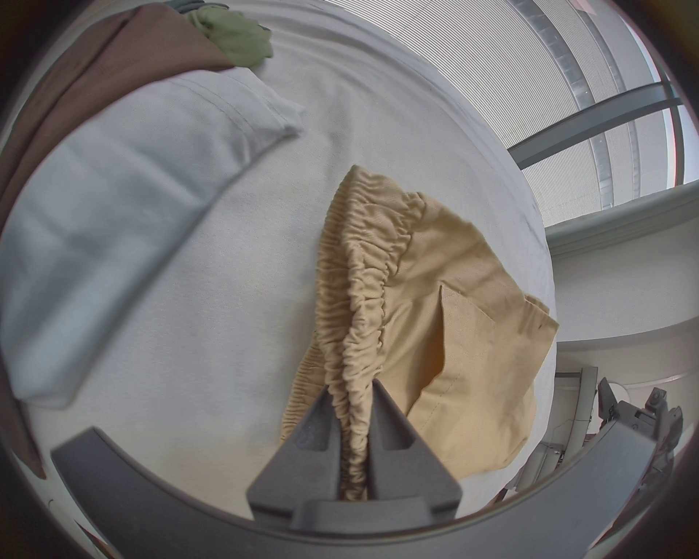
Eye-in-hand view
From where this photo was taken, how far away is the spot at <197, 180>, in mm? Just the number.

70

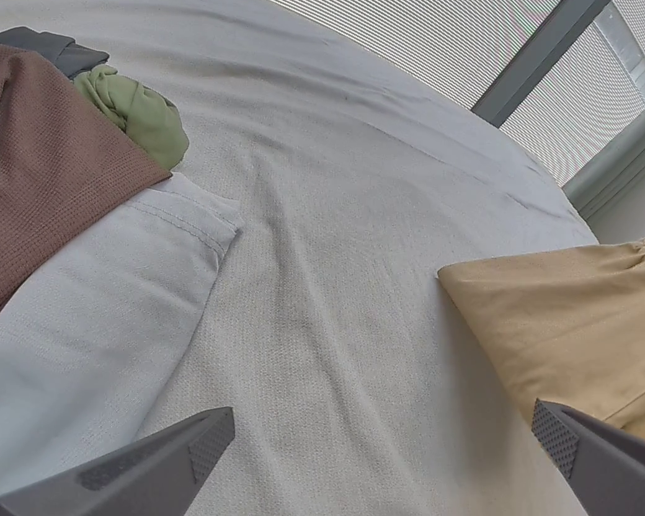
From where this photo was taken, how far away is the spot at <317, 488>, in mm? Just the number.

176

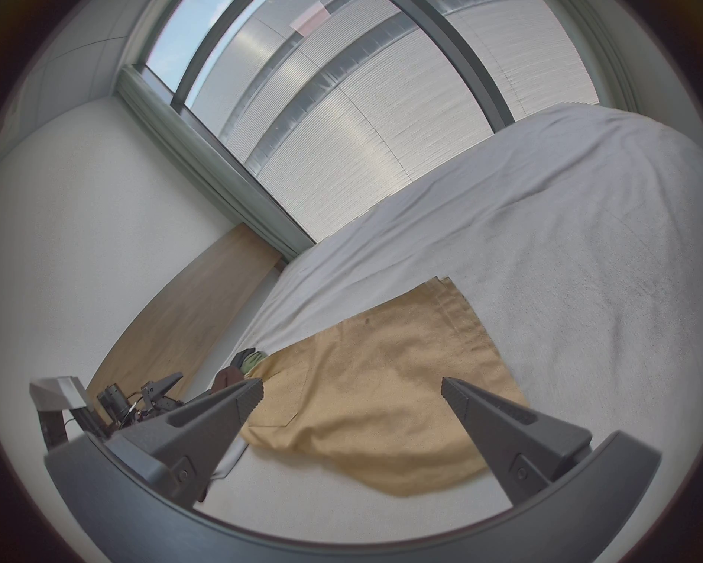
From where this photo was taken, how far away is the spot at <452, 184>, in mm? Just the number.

527

